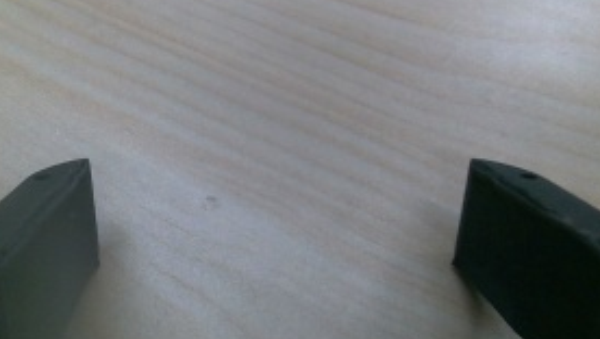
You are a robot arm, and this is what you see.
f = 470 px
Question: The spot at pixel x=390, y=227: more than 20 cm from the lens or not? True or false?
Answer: false

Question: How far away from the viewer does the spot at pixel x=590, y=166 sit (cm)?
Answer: 12.3 cm

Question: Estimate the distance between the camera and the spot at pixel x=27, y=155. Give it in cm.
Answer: 10.6 cm

